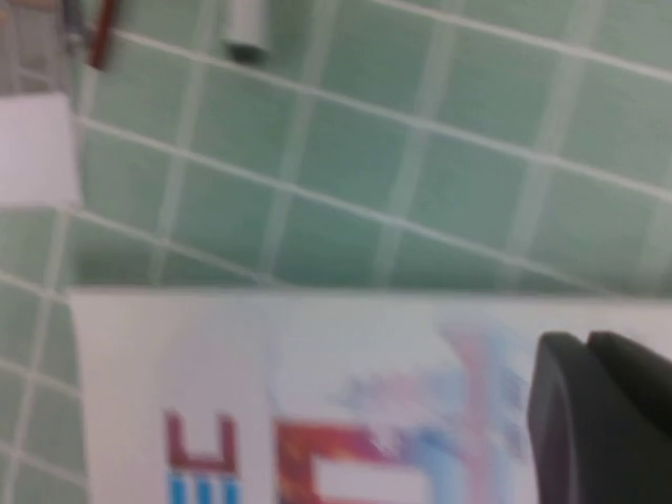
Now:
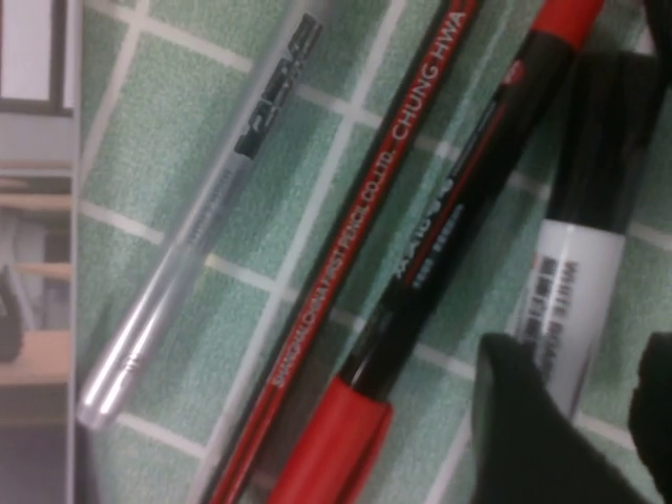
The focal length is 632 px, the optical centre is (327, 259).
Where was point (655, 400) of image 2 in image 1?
on the gripper
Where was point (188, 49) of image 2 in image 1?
out of view
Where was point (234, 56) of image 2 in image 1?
out of view
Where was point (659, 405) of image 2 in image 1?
on the gripper
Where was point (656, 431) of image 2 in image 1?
on the gripper
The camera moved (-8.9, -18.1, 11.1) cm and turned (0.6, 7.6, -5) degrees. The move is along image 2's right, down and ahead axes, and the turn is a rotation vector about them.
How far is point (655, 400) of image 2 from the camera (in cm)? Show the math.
Match in image 1: it moves with the camera, so can't triangulate
Depth by eye ≈ 10.8 cm
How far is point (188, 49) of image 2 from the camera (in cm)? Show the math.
Match in image 1: out of view, so can't triangulate
Depth by eye ≈ 13.9 cm
